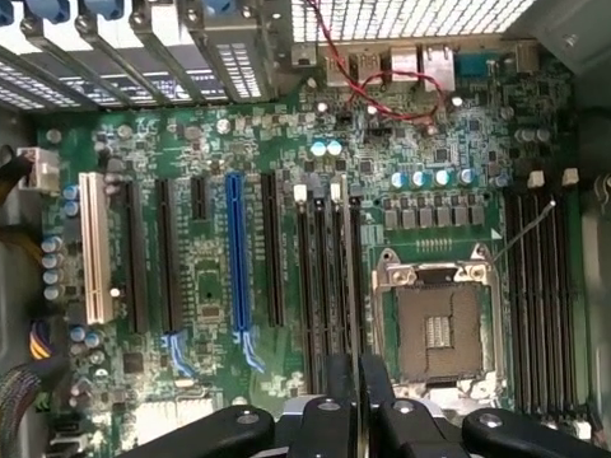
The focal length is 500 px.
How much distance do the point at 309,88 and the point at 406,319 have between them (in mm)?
150

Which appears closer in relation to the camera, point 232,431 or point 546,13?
point 232,431

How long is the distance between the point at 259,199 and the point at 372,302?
92mm

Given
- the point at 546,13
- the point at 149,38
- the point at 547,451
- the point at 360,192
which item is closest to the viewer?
the point at 547,451

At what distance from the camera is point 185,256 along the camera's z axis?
0.987ft

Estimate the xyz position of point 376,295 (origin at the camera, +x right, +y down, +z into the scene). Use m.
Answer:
(0.042, 0.040, 0.300)

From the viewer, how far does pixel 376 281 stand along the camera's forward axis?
29.9cm

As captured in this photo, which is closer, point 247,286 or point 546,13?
point 546,13

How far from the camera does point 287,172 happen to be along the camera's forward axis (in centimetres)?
30.0

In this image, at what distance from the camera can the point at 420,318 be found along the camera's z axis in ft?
0.982

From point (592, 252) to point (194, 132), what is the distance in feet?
0.820

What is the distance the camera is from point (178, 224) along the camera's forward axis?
30.1 centimetres

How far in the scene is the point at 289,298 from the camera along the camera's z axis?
0.987 ft

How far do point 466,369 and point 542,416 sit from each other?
54 mm

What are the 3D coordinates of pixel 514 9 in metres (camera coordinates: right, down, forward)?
(0.099, -0.104, 0.233)

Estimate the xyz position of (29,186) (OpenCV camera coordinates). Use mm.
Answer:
(-151, -23, 276)

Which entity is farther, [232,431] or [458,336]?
[458,336]

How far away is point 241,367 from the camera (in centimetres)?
30.1

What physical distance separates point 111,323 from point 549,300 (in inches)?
10.36

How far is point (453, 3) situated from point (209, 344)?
22.5cm

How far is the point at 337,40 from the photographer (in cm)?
26.3

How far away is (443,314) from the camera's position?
0.299 metres

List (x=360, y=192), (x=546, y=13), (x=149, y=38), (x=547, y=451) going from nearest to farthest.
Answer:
1. (x=547, y=451)
2. (x=149, y=38)
3. (x=546, y=13)
4. (x=360, y=192)
